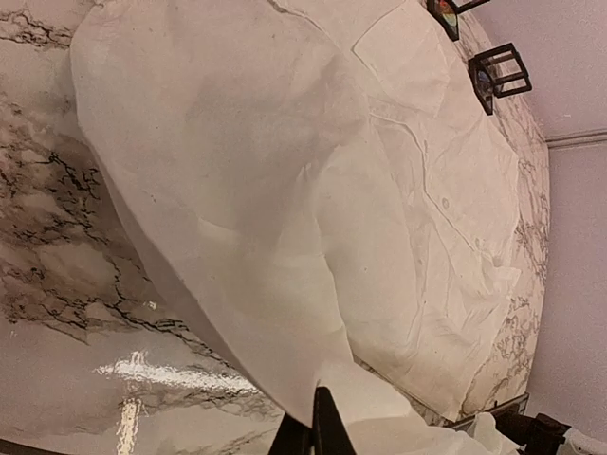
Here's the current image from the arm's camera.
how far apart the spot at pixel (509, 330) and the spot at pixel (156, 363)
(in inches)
It comes to 22.1 in.

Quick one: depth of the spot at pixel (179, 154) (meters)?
About 0.164 m from the camera.

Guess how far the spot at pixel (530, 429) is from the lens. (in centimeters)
The depth is 42.9 cm.

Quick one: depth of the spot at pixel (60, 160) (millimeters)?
129 mm or so.

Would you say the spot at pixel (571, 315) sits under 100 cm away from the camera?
Yes

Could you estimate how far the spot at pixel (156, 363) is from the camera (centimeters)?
Close to 15.7 cm.

